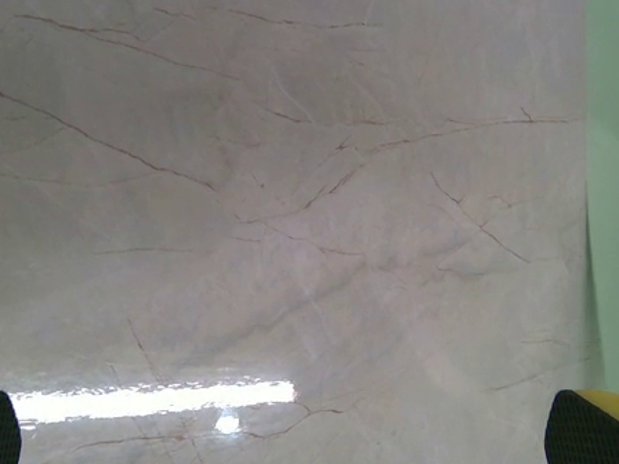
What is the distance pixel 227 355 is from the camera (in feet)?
0.476

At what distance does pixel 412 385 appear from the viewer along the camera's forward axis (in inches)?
7.28

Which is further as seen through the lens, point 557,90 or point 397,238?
point 557,90

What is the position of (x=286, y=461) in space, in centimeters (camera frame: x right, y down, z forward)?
(-0.7, 6.9, 16.4)

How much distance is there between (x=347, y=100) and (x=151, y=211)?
0.198ft

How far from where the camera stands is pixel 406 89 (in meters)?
0.156

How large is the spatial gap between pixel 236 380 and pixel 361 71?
0.091 m

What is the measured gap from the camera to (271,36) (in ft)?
0.430

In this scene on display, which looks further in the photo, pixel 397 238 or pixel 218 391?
pixel 397 238

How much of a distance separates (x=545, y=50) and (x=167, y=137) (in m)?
0.131

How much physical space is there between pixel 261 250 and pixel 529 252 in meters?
0.109

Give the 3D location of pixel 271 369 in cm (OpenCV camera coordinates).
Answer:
(-1.1, 3.9, 15.4)

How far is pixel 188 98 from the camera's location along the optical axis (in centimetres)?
12.4

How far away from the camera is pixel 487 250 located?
0.189m

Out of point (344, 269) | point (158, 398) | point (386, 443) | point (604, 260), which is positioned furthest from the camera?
point (604, 260)

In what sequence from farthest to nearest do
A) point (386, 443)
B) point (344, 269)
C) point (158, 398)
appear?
1. point (386, 443)
2. point (344, 269)
3. point (158, 398)

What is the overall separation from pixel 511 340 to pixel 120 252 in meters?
0.149

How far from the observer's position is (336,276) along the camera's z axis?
0.519 ft

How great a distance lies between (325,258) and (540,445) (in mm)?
146

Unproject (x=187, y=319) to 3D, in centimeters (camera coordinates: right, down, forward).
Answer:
(-3.1, 2.2, 13.7)

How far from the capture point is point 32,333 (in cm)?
11.8

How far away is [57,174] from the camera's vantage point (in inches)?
4.45

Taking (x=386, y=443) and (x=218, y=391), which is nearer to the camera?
(x=218, y=391)
